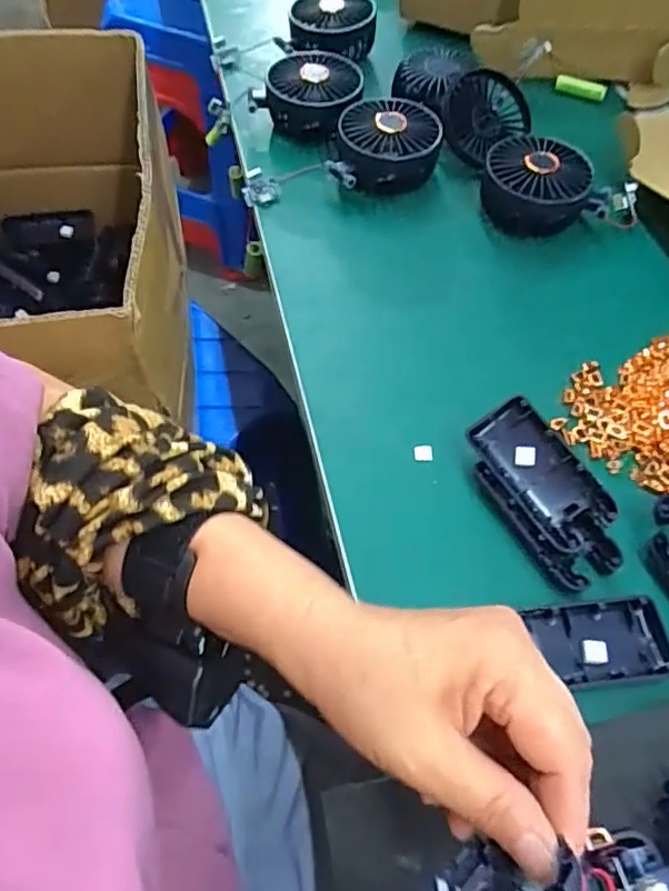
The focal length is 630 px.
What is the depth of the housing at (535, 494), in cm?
37.7
